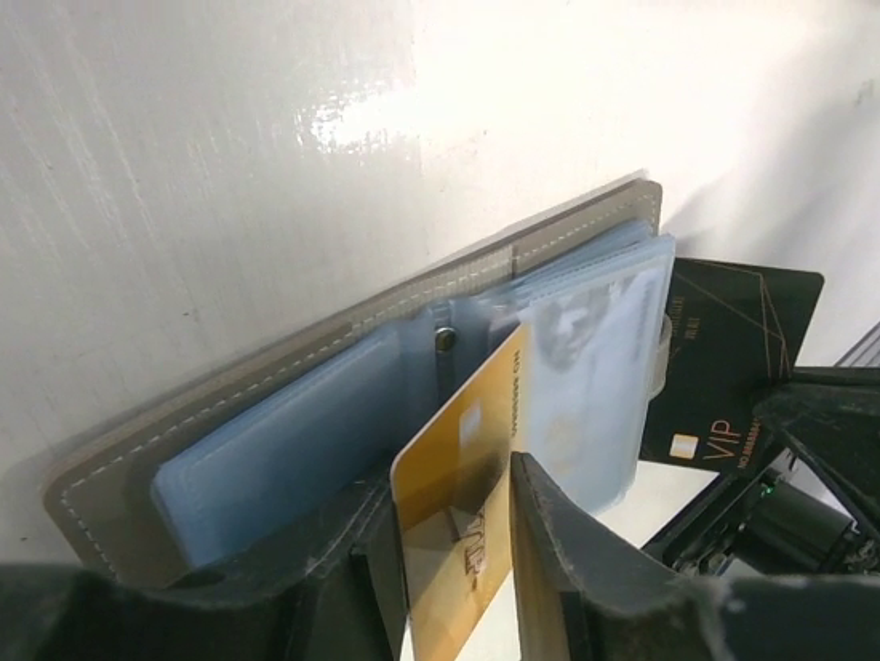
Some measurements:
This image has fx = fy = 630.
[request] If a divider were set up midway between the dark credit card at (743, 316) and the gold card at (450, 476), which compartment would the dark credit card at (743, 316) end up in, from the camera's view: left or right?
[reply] right
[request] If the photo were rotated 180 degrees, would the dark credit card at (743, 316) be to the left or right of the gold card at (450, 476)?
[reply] left
